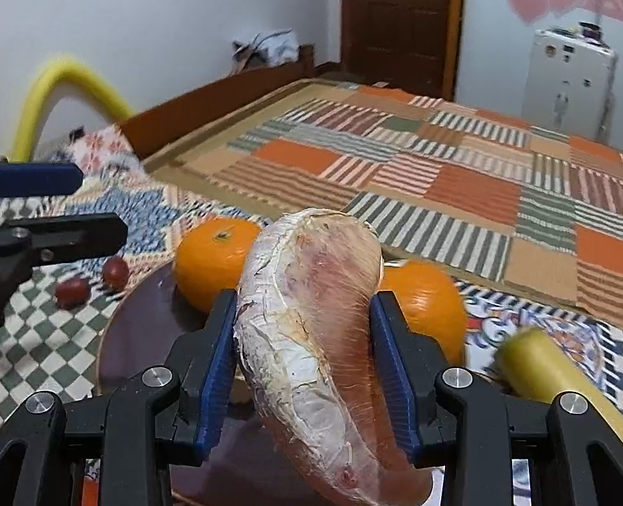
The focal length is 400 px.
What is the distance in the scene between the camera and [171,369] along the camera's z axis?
8.2 centimetres

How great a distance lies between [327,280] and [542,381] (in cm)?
14.1

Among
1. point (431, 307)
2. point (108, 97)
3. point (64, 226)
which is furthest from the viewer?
point (108, 97)

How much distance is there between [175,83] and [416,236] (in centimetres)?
141.2

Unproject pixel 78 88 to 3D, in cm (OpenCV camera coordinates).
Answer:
(-83.5, -56.4, 115.8)

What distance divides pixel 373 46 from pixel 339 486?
2891mm

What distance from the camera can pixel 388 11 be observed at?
2.306m

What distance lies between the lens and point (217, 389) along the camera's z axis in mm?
85

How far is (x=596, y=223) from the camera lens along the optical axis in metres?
0.647

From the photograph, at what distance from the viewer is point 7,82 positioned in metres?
0.904

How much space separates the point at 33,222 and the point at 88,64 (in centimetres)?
141.2

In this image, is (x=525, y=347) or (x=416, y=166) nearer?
(x=525, y=347)

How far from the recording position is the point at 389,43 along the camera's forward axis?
244.3cm

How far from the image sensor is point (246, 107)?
42.80 inches

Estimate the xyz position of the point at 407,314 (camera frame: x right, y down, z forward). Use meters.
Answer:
(0.040, 0.027, 0.165)

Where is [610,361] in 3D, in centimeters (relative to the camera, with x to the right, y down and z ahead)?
(19.7, 7.8, 20.3)

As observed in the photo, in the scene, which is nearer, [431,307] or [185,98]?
[431,307]

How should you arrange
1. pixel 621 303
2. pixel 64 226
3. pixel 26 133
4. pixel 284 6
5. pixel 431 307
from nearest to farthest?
1. pixel 64 226
2. pixel 431 307
3. pixel 621 303
4. pixel 26 133
5. pixel 284 6

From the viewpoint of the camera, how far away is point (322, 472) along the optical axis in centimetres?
8.3

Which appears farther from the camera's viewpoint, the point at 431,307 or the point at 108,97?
the point at 108,97

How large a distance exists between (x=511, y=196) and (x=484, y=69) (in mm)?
1380

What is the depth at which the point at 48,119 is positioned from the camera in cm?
109.7

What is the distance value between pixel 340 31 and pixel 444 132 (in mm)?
2052
